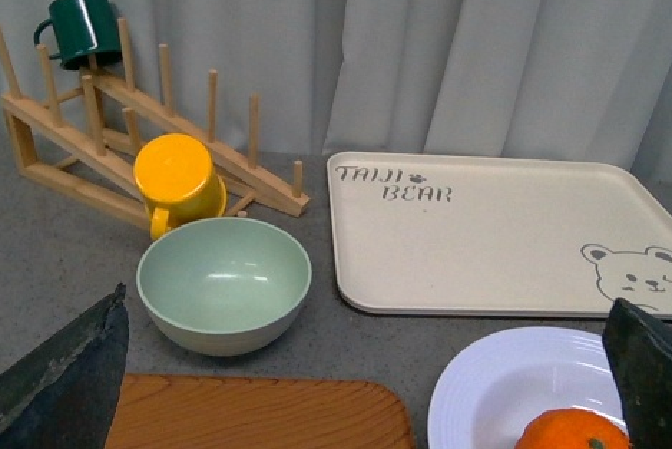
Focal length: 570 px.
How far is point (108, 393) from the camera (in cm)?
9.0
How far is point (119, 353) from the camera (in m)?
0.095
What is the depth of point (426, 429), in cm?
40.5
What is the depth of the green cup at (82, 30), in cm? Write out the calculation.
Physical size ≈ 9.8 cm
Edges: (33, 36), (117, 27)
Size in the image = √((117 − 33)² + (36 − 27)²) = 84 px
Depth = focal length × physical size ÷ size in the image = 570 × 9.8 ÷ 84 = 66.5 cm
